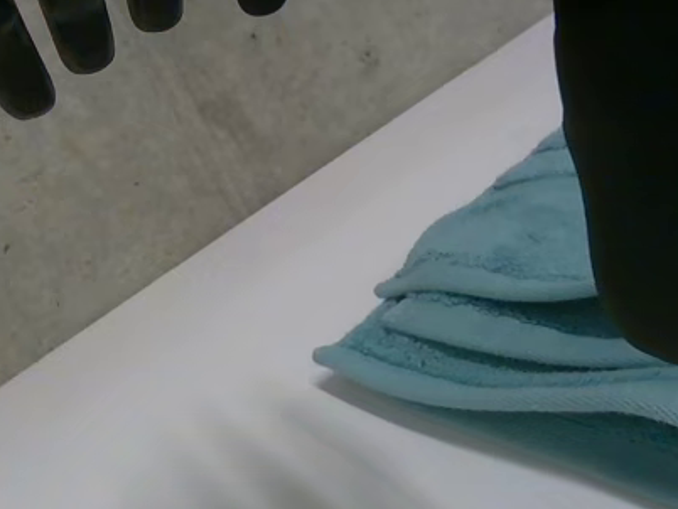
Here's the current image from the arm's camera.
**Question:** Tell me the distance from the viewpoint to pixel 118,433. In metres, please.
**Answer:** I'd estimate 0.381 m.

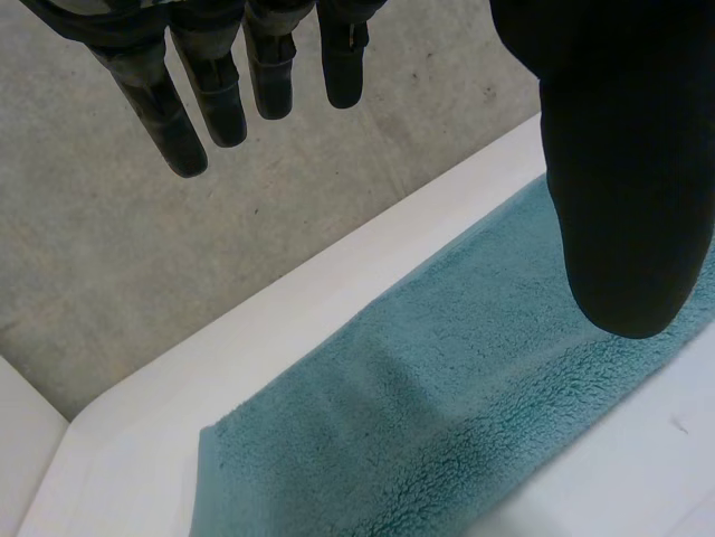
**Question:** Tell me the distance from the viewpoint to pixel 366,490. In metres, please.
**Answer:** I'd estimate 0.233 m.

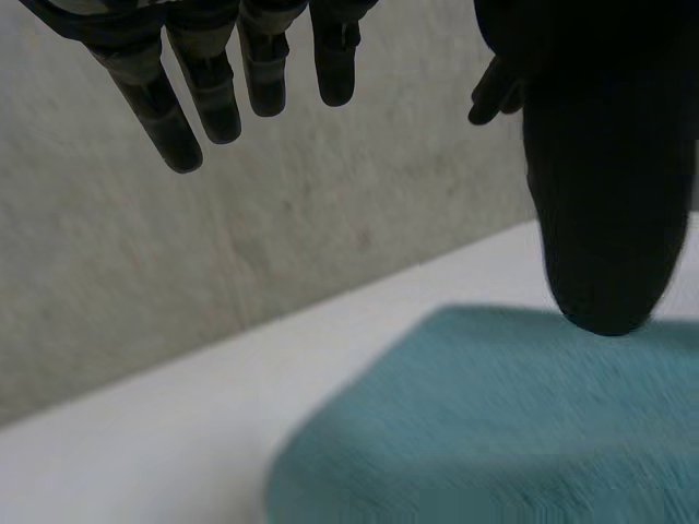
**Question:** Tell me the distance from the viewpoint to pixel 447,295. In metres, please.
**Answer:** I'd estimate 0.560 m.

